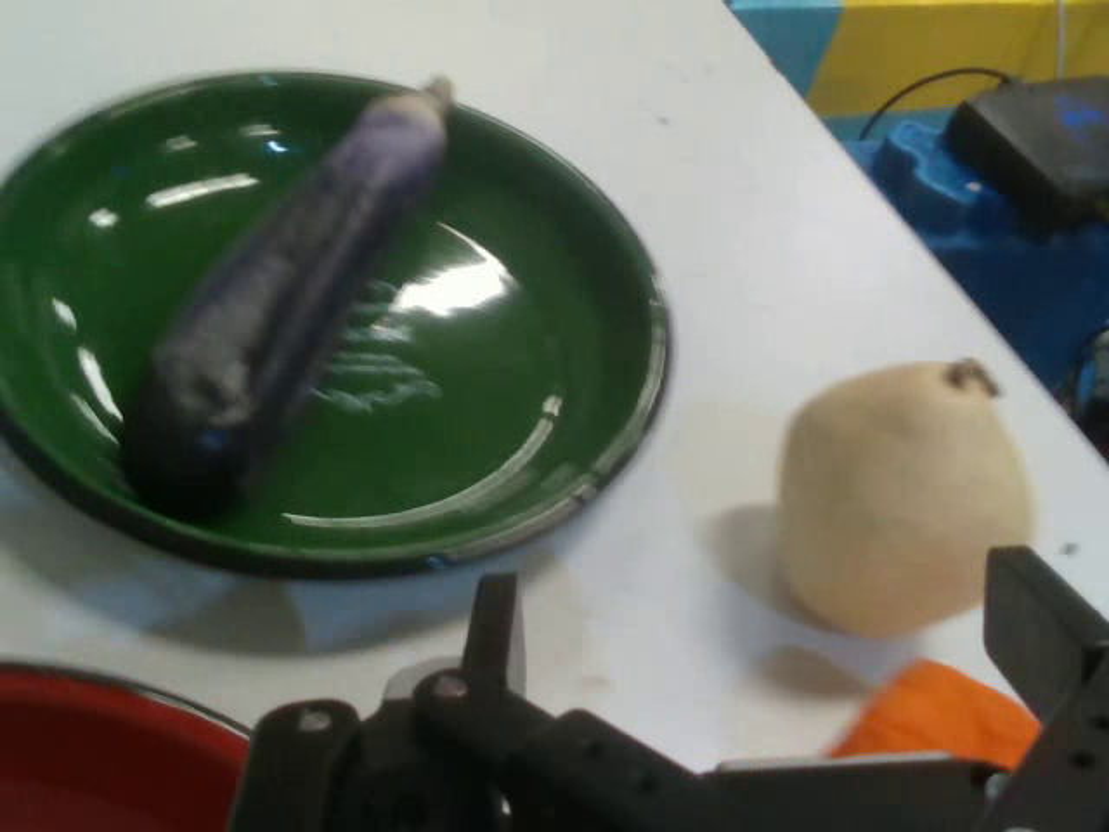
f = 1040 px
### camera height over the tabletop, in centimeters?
27.4 cm

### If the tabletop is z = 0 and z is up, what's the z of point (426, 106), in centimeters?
4.0 cm

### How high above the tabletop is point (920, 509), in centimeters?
7.0 cm

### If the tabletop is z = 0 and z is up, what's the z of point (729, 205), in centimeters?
0.0 cm

